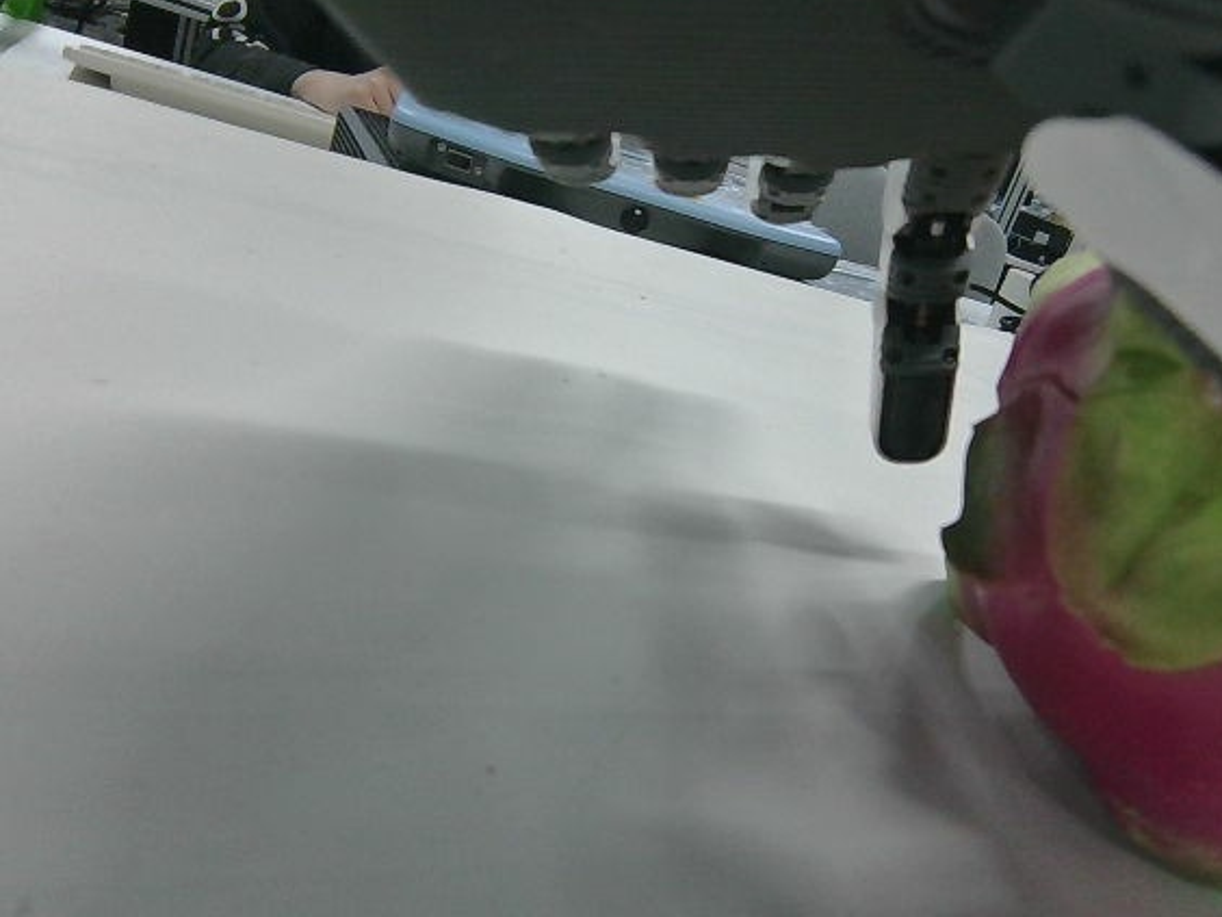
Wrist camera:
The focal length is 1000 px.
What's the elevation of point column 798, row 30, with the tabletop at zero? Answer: about 0.101 meters
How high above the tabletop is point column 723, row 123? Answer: about 0.092 meters
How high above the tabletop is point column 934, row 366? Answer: about 0.055 meters
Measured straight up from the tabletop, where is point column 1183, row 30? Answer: about 0.109 meters
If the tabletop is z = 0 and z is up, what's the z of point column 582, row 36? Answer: about 0.095 meters
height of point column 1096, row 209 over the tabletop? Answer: about 0.097 meters
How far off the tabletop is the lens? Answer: about 0.097 meters
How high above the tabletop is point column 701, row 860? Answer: about 0.000 meters
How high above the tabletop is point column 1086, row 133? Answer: about 0.102 meters
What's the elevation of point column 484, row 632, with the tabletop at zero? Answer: about 0.000 meters
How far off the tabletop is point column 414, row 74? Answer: about 0.087 meters
